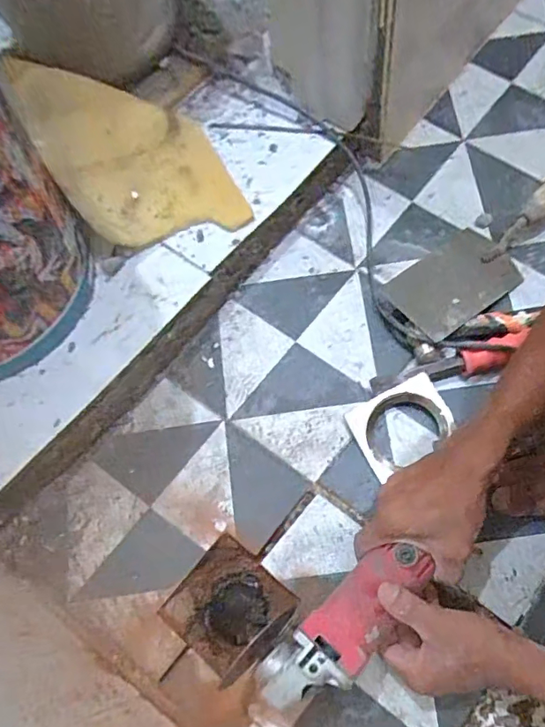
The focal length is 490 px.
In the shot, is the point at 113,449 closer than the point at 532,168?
Yes

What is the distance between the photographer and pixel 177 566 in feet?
1.634

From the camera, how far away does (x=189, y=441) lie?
565 millimetres

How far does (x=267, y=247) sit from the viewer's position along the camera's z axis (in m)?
0.664

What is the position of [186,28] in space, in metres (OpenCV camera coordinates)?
(-0.101, -0.417, 0.760)

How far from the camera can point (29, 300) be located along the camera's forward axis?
0.511 m

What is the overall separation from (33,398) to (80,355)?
0.064 metres

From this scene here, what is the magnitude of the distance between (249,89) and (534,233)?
0.405 m

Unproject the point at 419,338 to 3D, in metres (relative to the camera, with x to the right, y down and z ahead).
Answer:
(0.168, -0.023, 0.554)

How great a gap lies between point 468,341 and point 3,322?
464 millimetres

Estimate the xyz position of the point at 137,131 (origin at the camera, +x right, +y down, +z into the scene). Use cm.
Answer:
(-14.6, -25.0, 64.9)

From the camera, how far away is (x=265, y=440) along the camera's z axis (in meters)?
0.551

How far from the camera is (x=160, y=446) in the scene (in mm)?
564

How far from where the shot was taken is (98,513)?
1.760 ft

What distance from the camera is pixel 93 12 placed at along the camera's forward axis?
2.180ft

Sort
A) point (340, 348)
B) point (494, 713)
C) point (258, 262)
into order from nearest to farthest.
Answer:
point (494, 713), point (340, 348), point (258, 262)

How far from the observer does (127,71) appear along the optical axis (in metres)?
0.748

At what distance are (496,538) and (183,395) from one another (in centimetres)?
38.1

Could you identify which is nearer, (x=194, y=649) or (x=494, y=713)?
(x=494, y=713)

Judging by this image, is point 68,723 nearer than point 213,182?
Yes

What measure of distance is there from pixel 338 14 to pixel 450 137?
0.668 ft

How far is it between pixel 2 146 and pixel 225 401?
288 mm

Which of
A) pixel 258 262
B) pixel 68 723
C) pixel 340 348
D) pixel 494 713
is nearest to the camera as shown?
pixel 68 723
